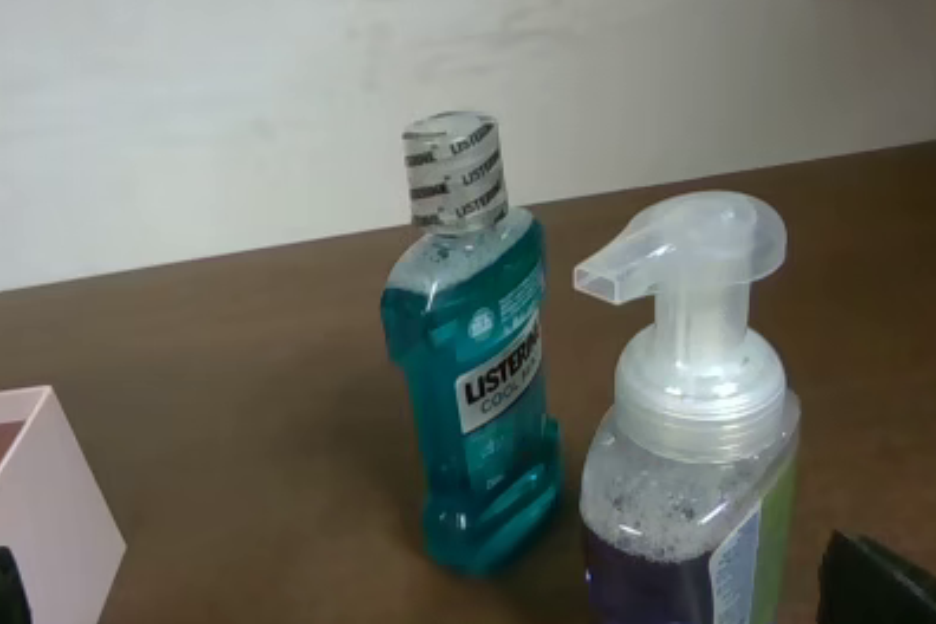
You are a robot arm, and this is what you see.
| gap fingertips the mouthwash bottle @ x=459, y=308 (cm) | 16.2 |
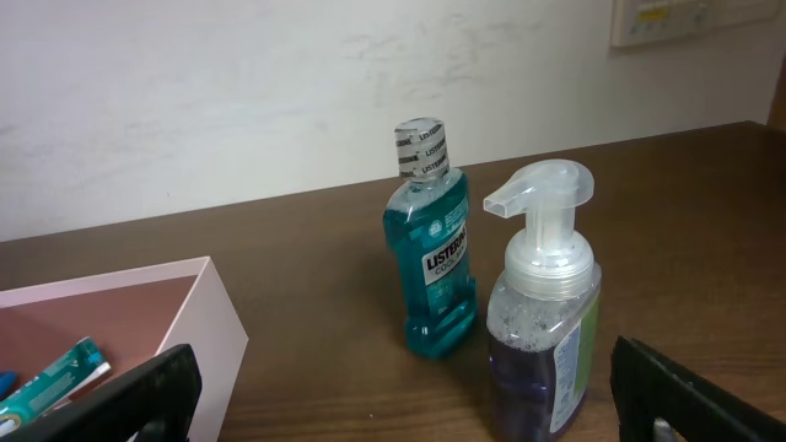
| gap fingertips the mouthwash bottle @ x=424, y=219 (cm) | 16.2 |
